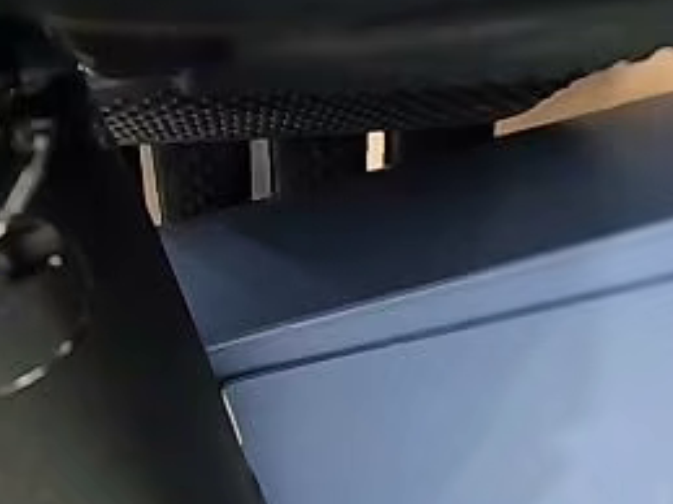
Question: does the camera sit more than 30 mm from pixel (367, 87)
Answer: yes

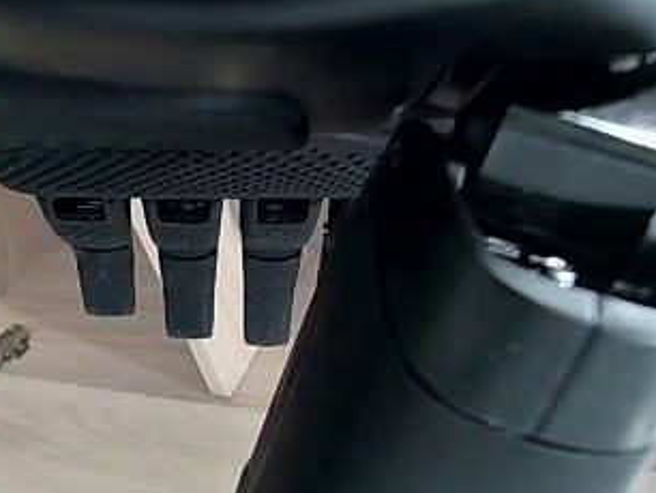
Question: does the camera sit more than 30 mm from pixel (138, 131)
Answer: yes

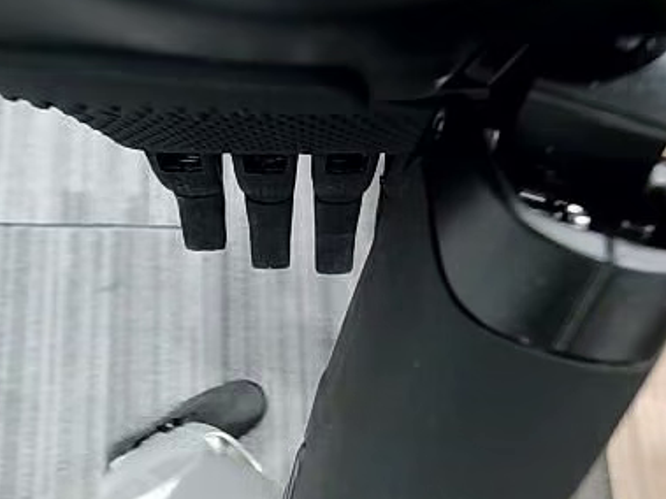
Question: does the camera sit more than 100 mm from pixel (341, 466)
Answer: no

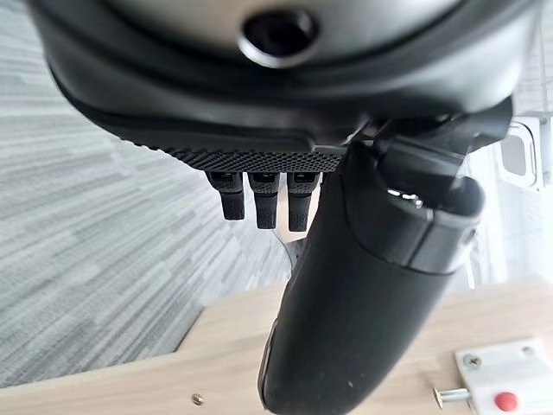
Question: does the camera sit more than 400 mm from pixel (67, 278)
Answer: yes

